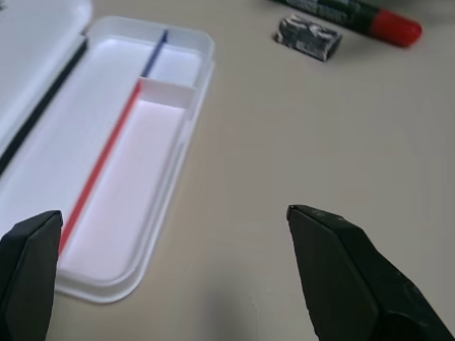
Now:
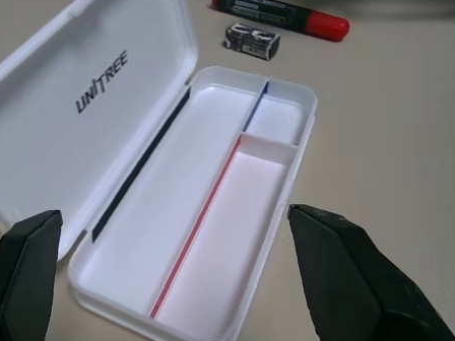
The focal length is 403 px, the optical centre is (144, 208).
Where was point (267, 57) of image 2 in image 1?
[324, 58]
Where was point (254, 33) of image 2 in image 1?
[312, 29]
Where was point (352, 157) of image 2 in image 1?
[422, 186]
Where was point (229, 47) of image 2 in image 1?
[280, 41]
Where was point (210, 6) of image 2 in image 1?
out of view
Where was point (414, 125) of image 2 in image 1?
out of view
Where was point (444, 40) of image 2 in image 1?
out of view
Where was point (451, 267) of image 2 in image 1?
out of view
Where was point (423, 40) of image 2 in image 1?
out of view
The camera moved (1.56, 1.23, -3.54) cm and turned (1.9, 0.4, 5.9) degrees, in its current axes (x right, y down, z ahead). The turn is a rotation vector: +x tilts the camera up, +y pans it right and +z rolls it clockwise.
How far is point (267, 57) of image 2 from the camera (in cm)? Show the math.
In image 1: (324, 58)
Lens distortion: small
Without the rotation = (324, 58) rotated by (-1.9, -0.4, -5.9) degrees = (303, 56)
Shift in x = 303 - 267 = 36 px
Pixels from centre = 303 - 144 = 159 px
Depth = (focal length * move right - pixels from centre * move ahead) / shift = (403 * 1.56 - 159 * (-3.54)) / 36 = (628.68 - (-562.86)) / 36 = 1191.54 / 36 = 33.1 cm
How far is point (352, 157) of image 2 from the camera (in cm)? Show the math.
In image 1: (422, 186)
Lens distortion: small
Without the rotation = (422, 186) rotated by (-1.9, -0.4, -5.9) degrees = (414, 171)
Shift in x = 414 - 352 = 62 px
Pixels from centre = 414 - 144 = 270 px
Depth = (focal length * move right - pixels from centre * move ahead) / shift = (403 * 1.56 - 270 * (-3.54)) / 62 = (628.68 - (-955.8)) / 62 = 1584.48 / 62 = 25.6 cm
